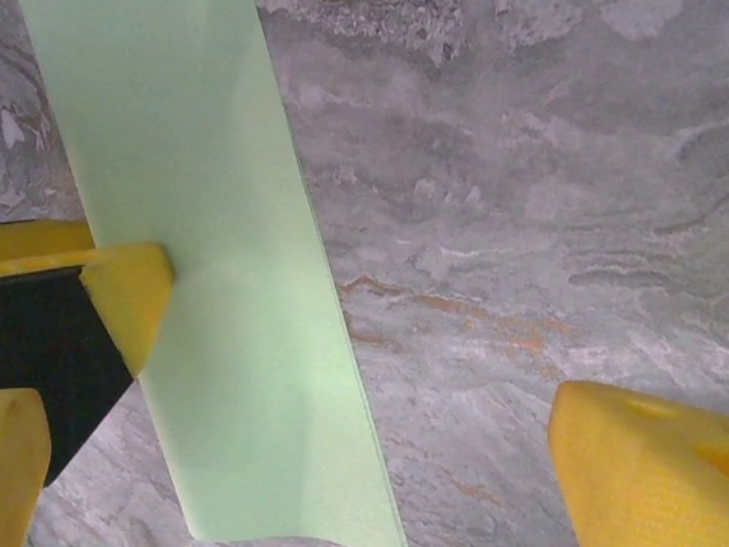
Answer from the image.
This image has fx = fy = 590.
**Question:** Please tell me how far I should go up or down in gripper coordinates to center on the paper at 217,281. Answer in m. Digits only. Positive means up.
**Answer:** -0.039

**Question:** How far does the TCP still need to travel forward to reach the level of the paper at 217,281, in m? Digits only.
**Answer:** 0.095

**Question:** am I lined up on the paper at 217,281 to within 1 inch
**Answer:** No.

